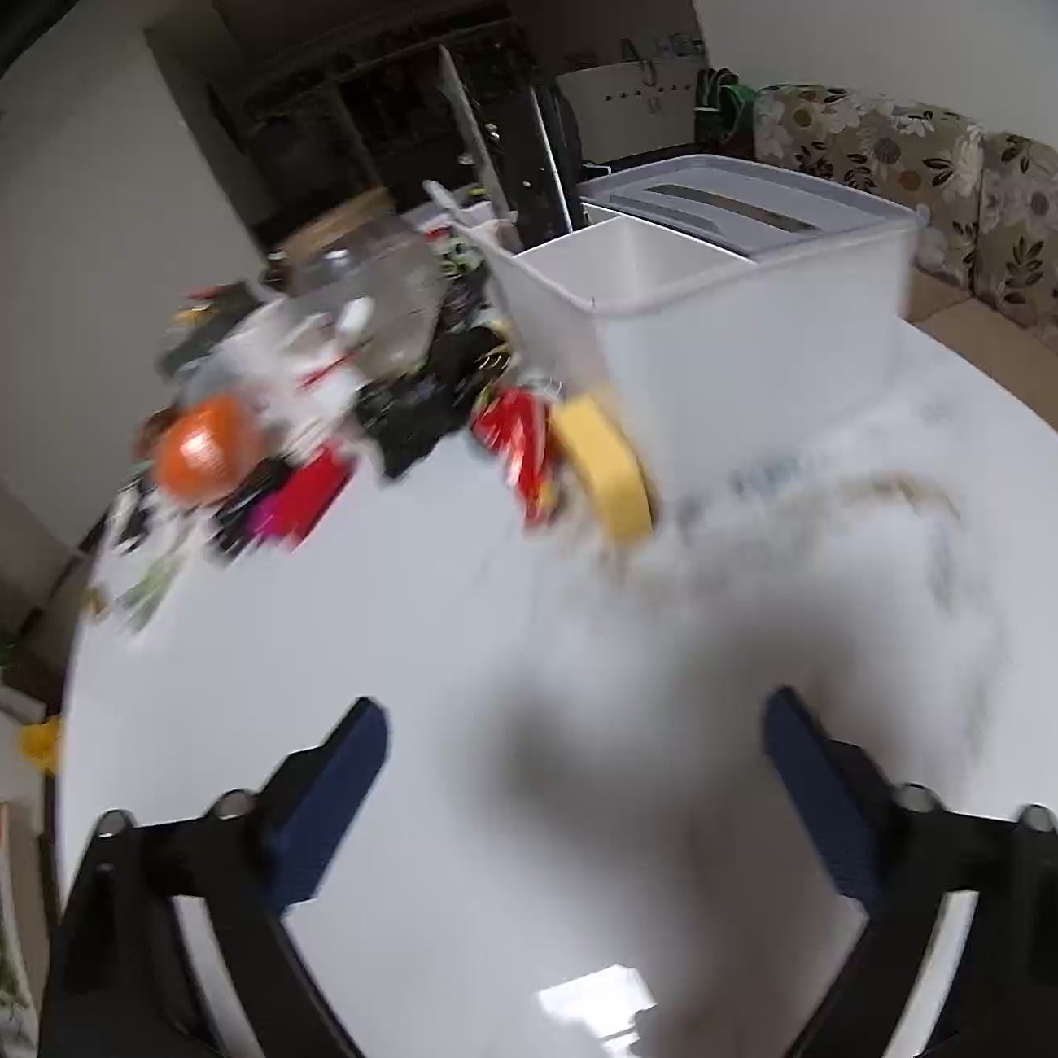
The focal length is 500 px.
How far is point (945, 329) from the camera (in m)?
0.78
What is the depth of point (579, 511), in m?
0.23
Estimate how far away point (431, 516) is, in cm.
25.7
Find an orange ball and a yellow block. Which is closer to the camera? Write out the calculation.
Orange ball: pixel (210, 449), depth ≈ 30.2 cm
Yellow block: pixel (603, 461), depth ≈ 18.5 cm
Compare the depths: 18.5 < 30.2
Closer to the camera: yellow block
